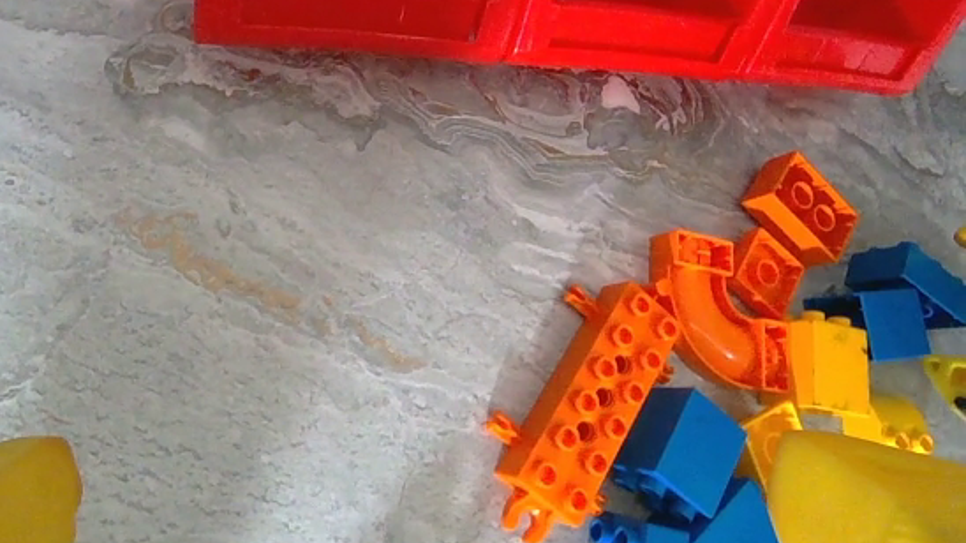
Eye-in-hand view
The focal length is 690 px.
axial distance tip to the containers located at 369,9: 18 centimetres
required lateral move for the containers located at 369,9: left
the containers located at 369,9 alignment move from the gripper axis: left 2 centimetres; up 3 centimetres
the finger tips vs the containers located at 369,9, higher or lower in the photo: lower
